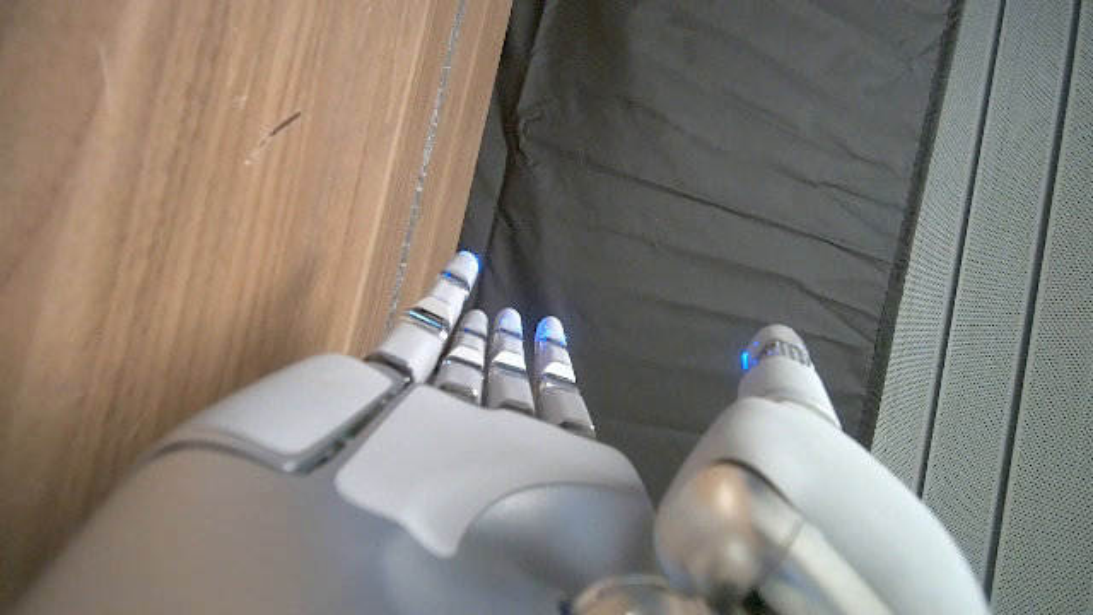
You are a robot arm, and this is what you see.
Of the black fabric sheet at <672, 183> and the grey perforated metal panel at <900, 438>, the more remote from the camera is the grey perforated metal panel.
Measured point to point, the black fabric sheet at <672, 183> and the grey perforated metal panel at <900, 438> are 123.7 cm apart.
